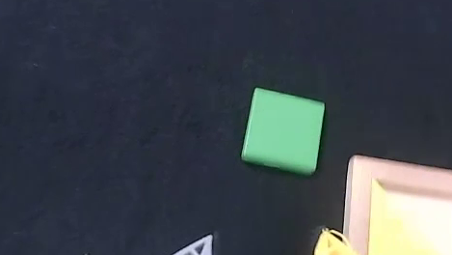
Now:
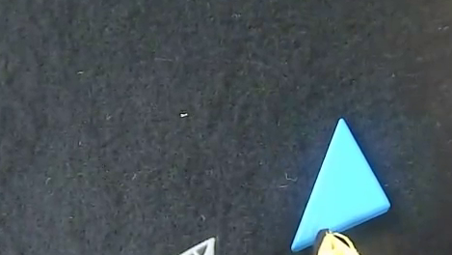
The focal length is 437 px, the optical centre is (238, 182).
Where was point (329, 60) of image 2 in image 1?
[222, 247]
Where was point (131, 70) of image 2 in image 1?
[48, 198]
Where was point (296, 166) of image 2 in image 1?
out of view
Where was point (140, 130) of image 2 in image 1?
out of view
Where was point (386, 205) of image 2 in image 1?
out of view
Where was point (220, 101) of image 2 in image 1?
out of view
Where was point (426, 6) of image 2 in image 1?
[303, 227]
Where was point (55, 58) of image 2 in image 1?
out of view
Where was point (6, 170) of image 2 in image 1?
out of view
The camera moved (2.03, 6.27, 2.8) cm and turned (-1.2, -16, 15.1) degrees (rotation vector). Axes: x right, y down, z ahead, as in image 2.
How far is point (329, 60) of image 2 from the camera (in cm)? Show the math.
In image 1: (222, 247)
Lens distortion: small
Corrected for the turn = (222, 247) rotated by (1.2, 16, -15.1) degrees = (362, 225)
Shift in y = 225 - 60 = 165 px
Pixels from centre = 225 - 182 = 43 px
Depth = (focal length · move down - pixels from centre · move ahead) / shift = (437 · 6.27 - 43 · 2.8) / 165 = (2739.99 - 120.4) / 165 = 2619.59 / 165 = 15.9 cm
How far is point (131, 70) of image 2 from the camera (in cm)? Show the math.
In image 1: (48, 198)
Lens distortion: small
Corrected for the turn = (48, 198) rotated by (1.2, 16, -15.1) degrees = (188, 218)
Shift in y = 218 - 70 = 148 px
Pixels from centre = 218 - 182 = 36 px
Depth = (focal length · move down - pixels from centre · move ahead) / shift = (437 · 6.27 - 36 · 2.8) / 148 = (2739.99 - 100.8) / 148 = 2639.19 / 148 = 17.8 cm
